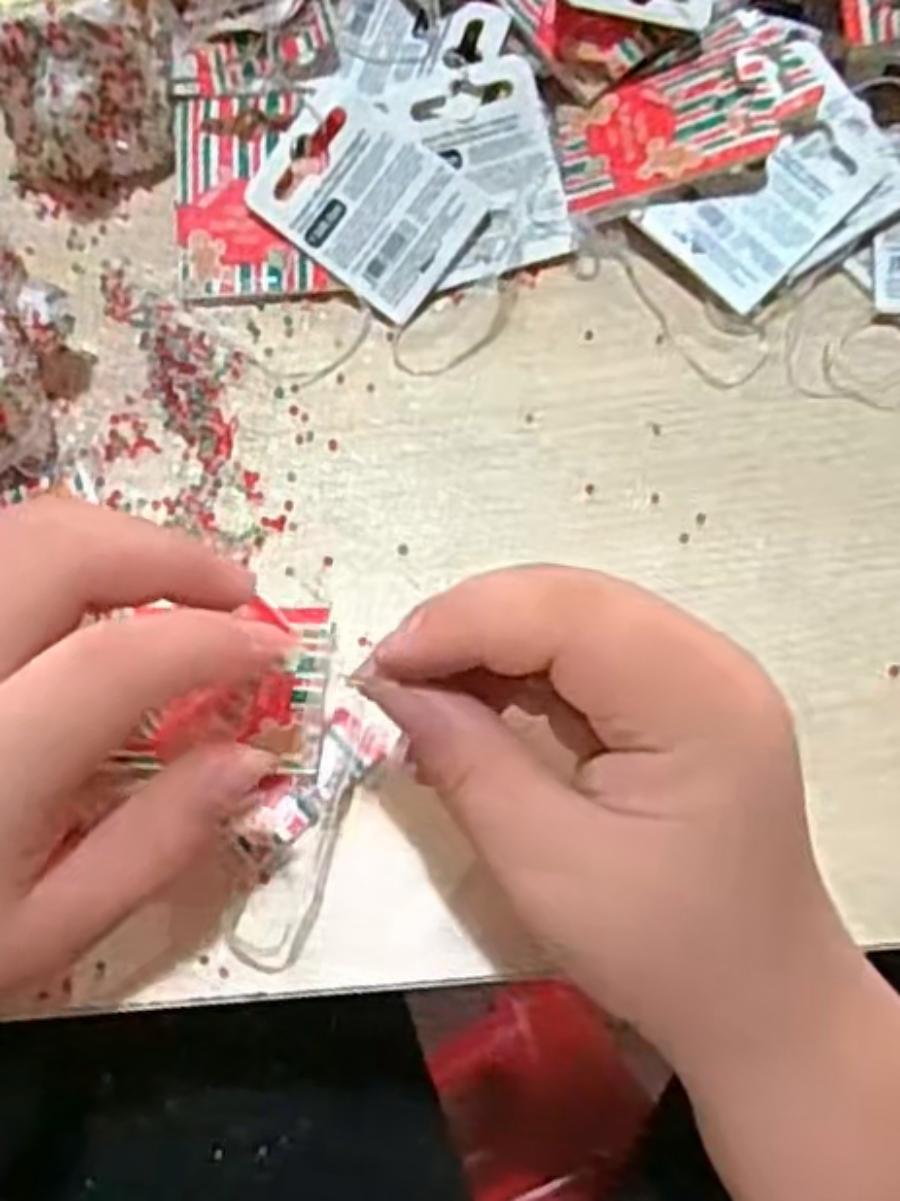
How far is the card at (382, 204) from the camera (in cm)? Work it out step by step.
Edge pixels: (286, 131), (452, 266)
Actual size: about 6.2 cm
Apparent size = sqrt((452 - 286)^2 + (266 - 131)^2) = 214 px
Focal length: about 1150 px
Depth = focal length * actual size / apparent size = 1150 * 6.2 / 214 = 33.3 cm
